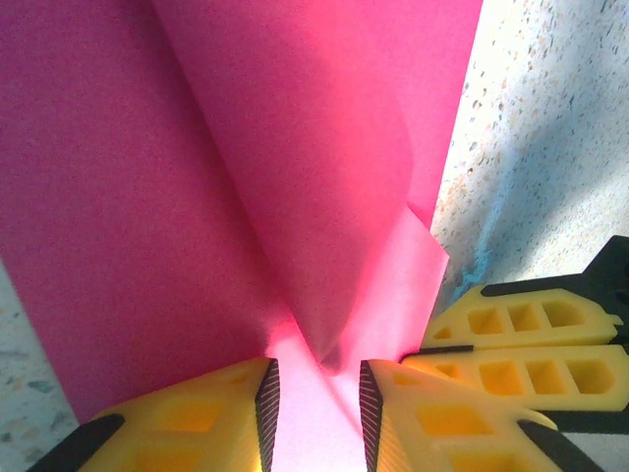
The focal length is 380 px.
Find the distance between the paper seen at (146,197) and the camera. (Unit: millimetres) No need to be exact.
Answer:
58 millimeters.
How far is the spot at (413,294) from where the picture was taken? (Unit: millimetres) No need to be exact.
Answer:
110 millimeters.
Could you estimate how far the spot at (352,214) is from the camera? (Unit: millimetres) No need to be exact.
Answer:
86 millimeters.
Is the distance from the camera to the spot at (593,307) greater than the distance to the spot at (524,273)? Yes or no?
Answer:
No.
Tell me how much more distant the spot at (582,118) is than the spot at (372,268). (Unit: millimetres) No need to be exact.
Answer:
65 millimeters.
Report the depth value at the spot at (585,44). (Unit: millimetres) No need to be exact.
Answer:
136 millimeters.
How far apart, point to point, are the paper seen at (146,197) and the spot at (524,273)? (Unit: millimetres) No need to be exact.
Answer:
203 millimeters.
